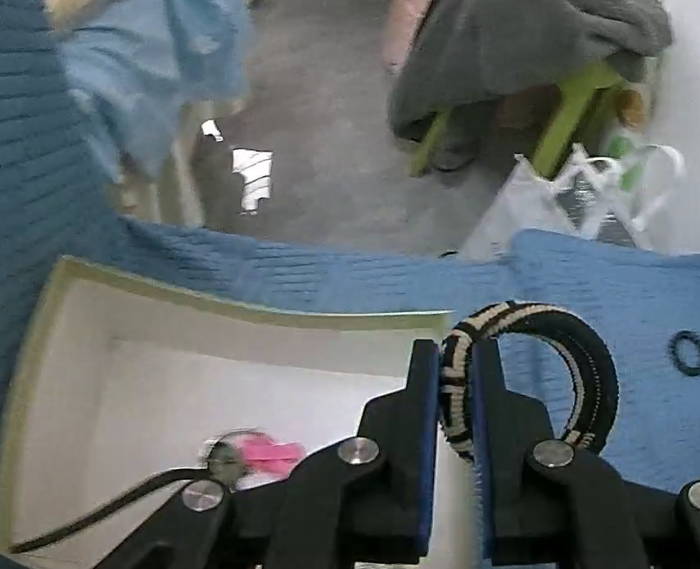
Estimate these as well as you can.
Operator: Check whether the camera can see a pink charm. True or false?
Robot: true
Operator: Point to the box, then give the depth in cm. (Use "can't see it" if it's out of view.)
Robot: x=50, y=341, 25.9 cm
